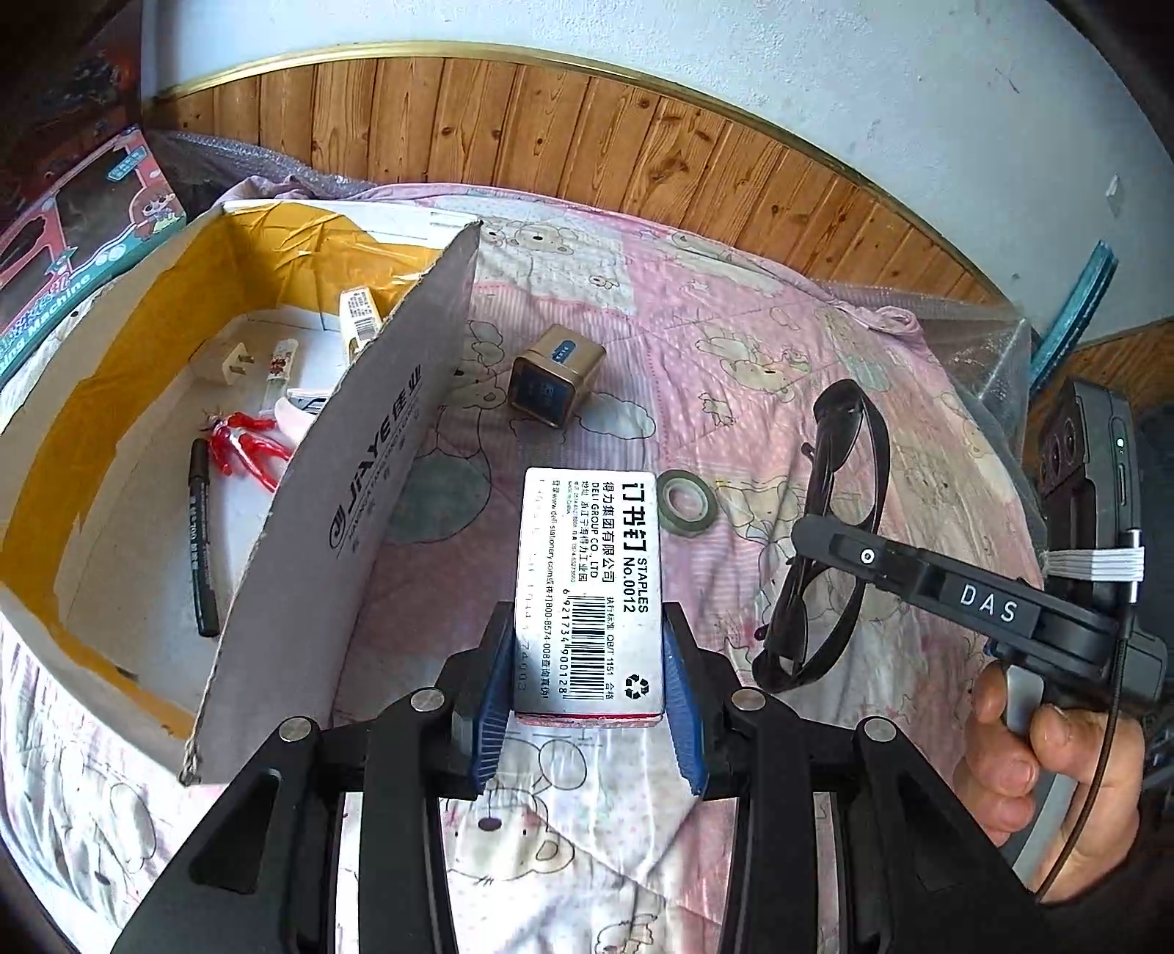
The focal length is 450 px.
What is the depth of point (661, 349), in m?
0.401
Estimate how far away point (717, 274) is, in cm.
54.9
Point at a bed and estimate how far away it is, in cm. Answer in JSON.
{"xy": [771, 353], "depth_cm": 46.7}
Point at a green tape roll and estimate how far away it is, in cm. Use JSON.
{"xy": [687, 501], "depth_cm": 30.4}
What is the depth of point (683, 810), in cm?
19.1
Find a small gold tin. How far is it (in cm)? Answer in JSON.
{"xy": [556, 375], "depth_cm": 28.2}
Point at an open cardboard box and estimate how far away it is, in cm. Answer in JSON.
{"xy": [382, 470], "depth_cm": 20.2}
